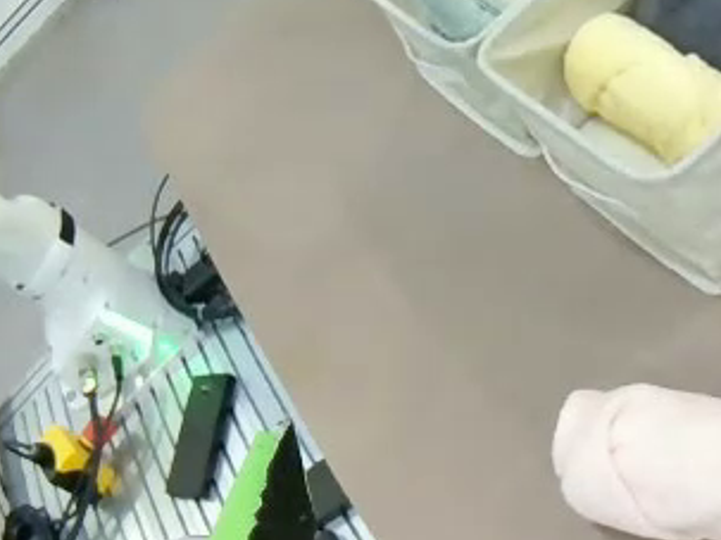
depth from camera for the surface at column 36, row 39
The surface at column 36, row 39 sits about 423.7 centimeters away.
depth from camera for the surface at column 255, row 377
The surface at column 255, row 377 sits about 100.4 centimeters away.
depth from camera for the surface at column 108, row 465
The surface at column 108, row 465 sits about 105.2 centimeters away.
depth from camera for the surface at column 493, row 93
The surface at column 493, row 93 sits about 67.6 centimeters away.
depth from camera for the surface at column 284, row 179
The surface at column 284, row 179 sits about 90.8 centimeters away.
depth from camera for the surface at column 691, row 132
The surface at column 691, row 132 sits about 55.4 centimeters away.
